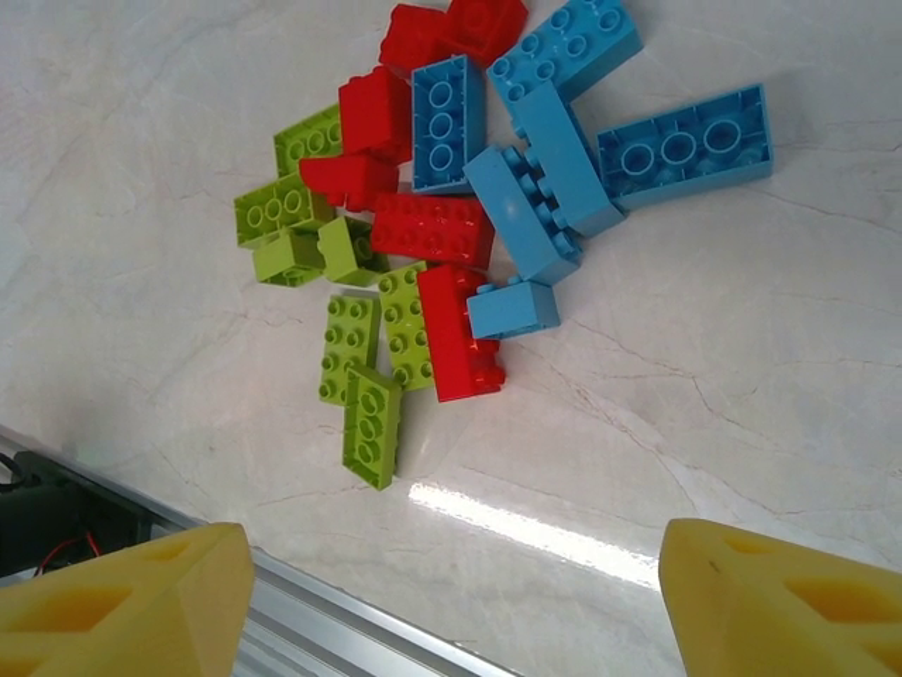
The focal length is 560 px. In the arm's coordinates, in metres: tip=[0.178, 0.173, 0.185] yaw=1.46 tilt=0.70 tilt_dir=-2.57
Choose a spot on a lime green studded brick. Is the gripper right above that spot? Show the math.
Lime green studded brick: pixel (374, 395)
Where the gripper would land: (637, 438)
Error right in the picture ≈ -0.125 m
Error up in the picture ≈ 0.020 m
Picture right, in the arm's axes = (cos(yaw), sin(yaw)) = (cos(1.46), sin(1.46)) = (0.111, 0.994)
Picture up, in the arm's axes = (-sin(yaw), cos(yaw)) = (-0.994, 0.111)
Move = error right * picture right + error up * picture up = -0.125 * (0.111, 0.994) + 0.020 * (-0.994, 0.111) = (-0.034, -0.122) m
Target = tip + move = (0.178, 0.173) + (-0.034, -0.122) = (0.144, 0.051) m
Length of the move = sqrt((-0.034)^2 + (-0.122)^2) = 0.127 m
Lined up (within 0.02 m)? 0.127 >= 0.02, so no
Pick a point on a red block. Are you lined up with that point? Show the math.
Red block: pixel (468, 373)
Where the gripper would land: (637, 438)
Error right in the picture ≈ -0.069 m
Error up in the picture ≈ 0.031 m
Picture right, in the arm's axes = (cos(yaw), sin(yaw)) = (cos(1.46), sin(1.46)) = (0.111, 0.994)
Picture up, in the arm's axes = (-sin(yaw), cos(yaw)) = (-0.994, 0.111)
Move = error right * picture right + error up * picture up = -0.069 * (0.111, 0.994) + 0.031 * (-0.994, 0.111) = (-0.038, -0.065) m
Target = tip + move = (0.178, 0.173) + (-0.038, -0.065) = (0.140, 0.108) m
Length of the move = sqrt((-0.038)^2 + (-0.065)^2) = 0.075 m
Lined up (within 0.02 m)? 0.075 >= 0.02, so no
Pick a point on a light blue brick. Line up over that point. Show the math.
Light blue brick: pixel (712, 144)
Where the gripper would land: (637, 438)
Error right in the picture ≈ 0.037 m
Error up in the picture ≈ 0.120 m
Picture right, in the arm's axes = (cos(yaw), sin(yaw)) = (cos(1.46), sin(1.46)) = (0.111, 0.994)
Picture up, in the arm's axes = (-sin(yaw), cos(yaw)) = (-0.994, 0.111)
Move = error right * picture right + error up * picture up = 0.037 * (0.111, 0.994) + 0.120 * (-0.994, 0.111) = (-0.115, 0.050) m
Target = tip + move = (0.178, 0.173) + (-0.115, 0.050) = (0.063, 0.223) m
Length of the move = sqrt((-0.115)^2 + 0.050^2) = 0.125 m
Already lined up (within 0.02 m)? 0.125 >= 0.02, so no
